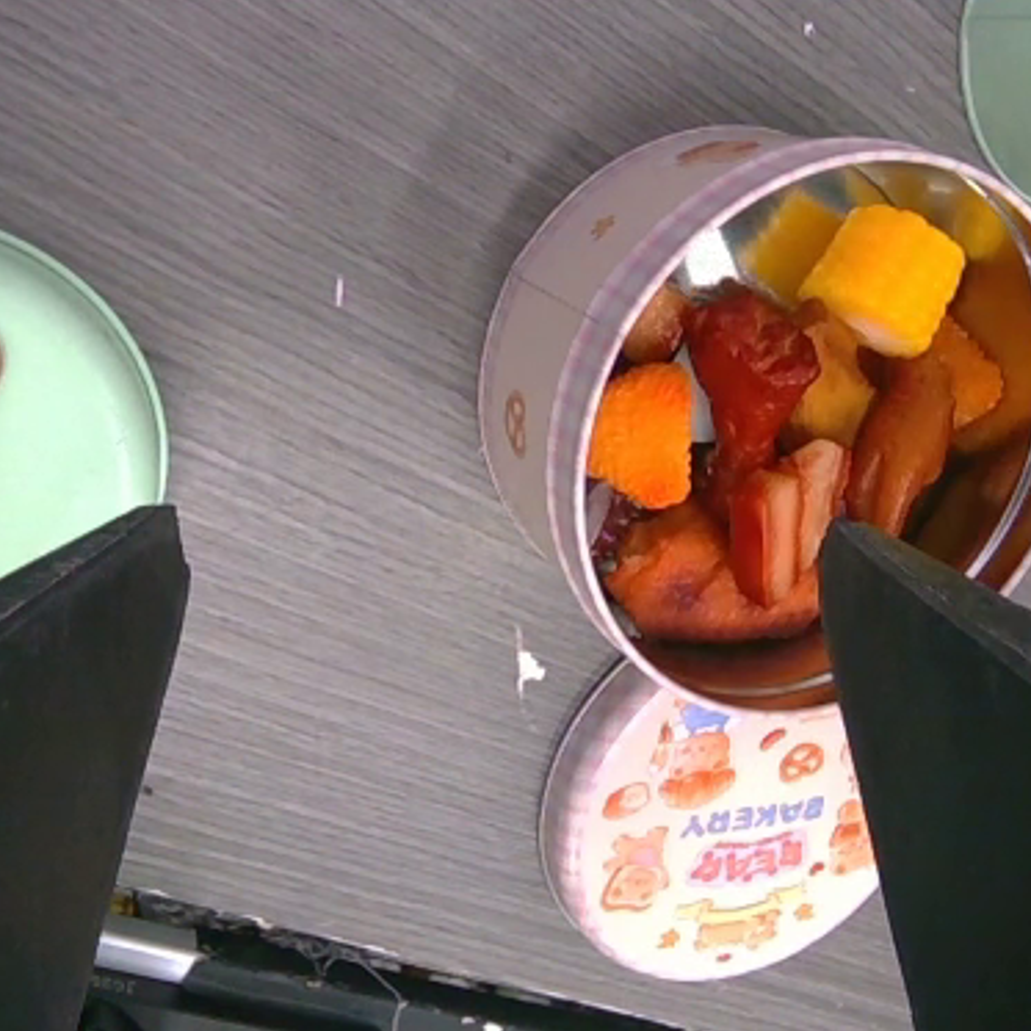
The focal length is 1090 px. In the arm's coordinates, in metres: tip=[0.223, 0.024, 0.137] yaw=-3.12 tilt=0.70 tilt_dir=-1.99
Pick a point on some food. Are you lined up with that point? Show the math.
Food: at (639, 446)
Where the gripper would land if lowered vertically: (334, 353)
Error right in the picture ≈ 0.063 m
Error up in the picture ≈ -0.017 m
Picture right, in the arm's axes = (cos(yaw), sin(yaw)) = (cos(-3.12), sin(-3.12)) = (-1.000, -0.022)
Picture up, in the arm's axes = (-sin(yaw), cos(yaw)) = (0.022, -1.000)
Move = error right * picture right + error up * picture up = 0.063 * (-1.000, -0.022) + (-0.017) * (0.022, -1.000) = (-0.063, 0.016) m
Target = tip + move = (0.223, 0.024) + (-0.063, 0.016) = (0.160, 0.040) m
Length of the move = sqrt((-0.063)^2 + 0.016^2) = 0.065 m
Lined up (within 0.02 m)? 0.065 >= 0.02, so no
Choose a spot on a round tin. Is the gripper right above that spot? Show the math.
Round tin: at (700, 833)
Where the gripper would land if lowered vertically: (334, 353)
Error right in the picture ≈ 0.105 m
Error up in the picture ≈ -0.153 m
Picture right, in the arm's axes = (cos(yaw), sin(yaw)) = (cos(-3.12), sin(-3.12)) = (-1.000, -0.022)
Picture up, in the arm's axes = (-sin(yaw), cos(yaw)) = (0.022, -1.000)
Move = error right * picture right + error up * picture up = 0.105 * (-1.000, -0.022) + (-0.153) * (0.022, -1.000) = (-0.108, 0.151) m
Target = tip + move = (0.223, 0.024) + (-0.108, 0.151) = (0.115, 0.175) m
Length of the move = sqrt((-0.108)^2 + 0.151^2) = 0.186 m
Lined up (within 0.02 m)? 0.186 >= 0.02, so no
